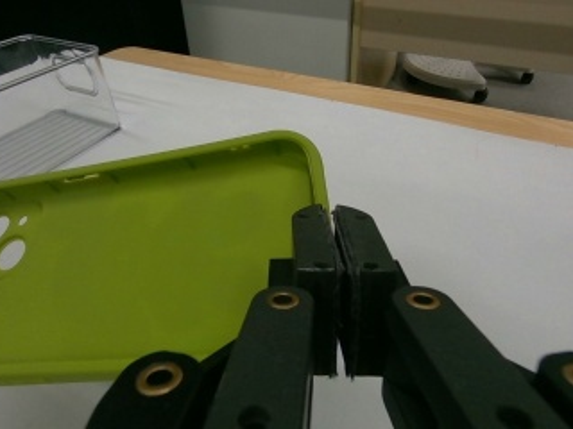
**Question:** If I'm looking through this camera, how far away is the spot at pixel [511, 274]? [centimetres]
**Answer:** roughly 21.7 cm

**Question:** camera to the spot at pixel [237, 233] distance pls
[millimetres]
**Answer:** roughly 113 mm

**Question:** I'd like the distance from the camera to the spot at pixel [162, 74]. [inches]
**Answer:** roughly 18.4 in

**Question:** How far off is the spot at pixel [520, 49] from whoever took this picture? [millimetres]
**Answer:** roughly 1165 mm

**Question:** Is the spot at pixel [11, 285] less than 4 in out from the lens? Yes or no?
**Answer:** no

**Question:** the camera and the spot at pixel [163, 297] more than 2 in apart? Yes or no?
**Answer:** yes

